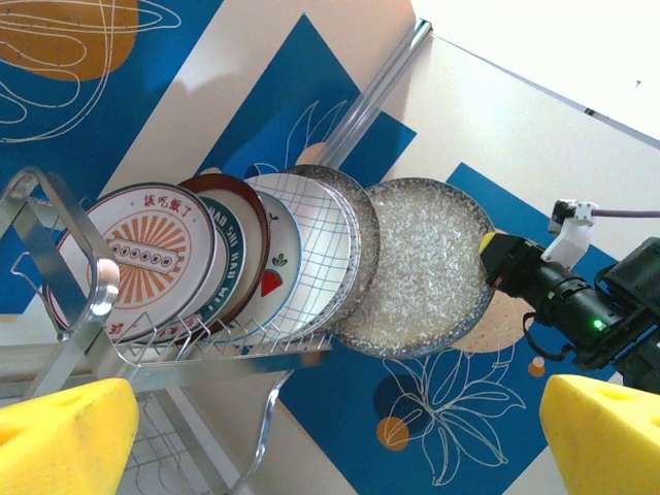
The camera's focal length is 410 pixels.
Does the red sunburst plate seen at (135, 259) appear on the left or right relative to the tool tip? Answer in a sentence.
Measured against the claw, the red sunburst plate seen at (135, 259) lies left.
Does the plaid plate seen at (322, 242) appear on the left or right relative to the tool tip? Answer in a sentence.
Measured against the claw, the plaid plate seen at (322, 242) lies left.
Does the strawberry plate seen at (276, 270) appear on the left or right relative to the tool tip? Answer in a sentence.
Measured against the claw, the strawberry plate seen at (276, 270) lies left.
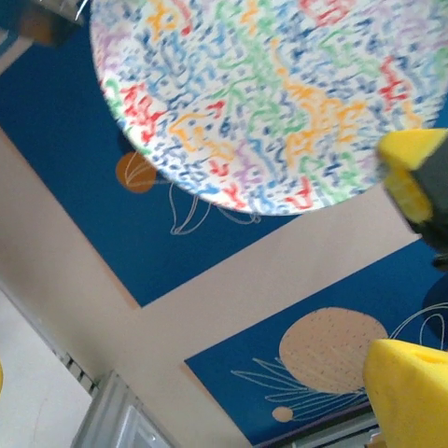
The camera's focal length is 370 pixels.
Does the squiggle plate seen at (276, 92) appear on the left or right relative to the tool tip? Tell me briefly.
Measured against the claw, the squiggle plate lies right.
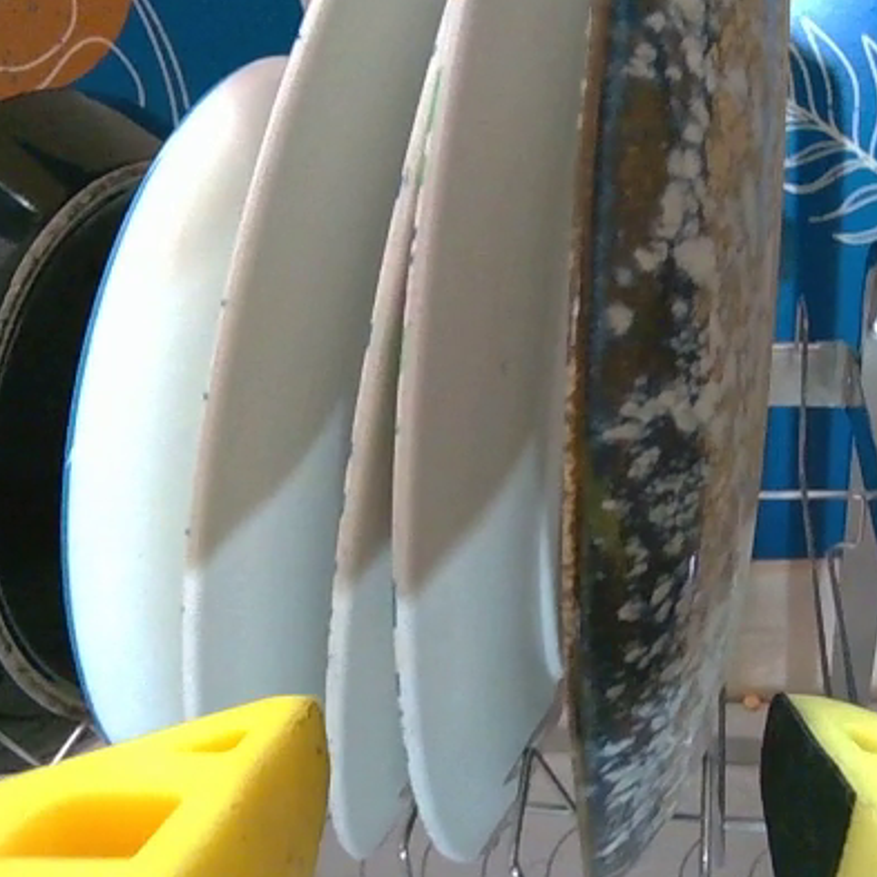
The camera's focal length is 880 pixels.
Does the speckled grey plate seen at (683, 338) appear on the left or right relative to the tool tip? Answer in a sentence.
Measured against the claw, the speckled grey plate seen at (683, 338) lies right.
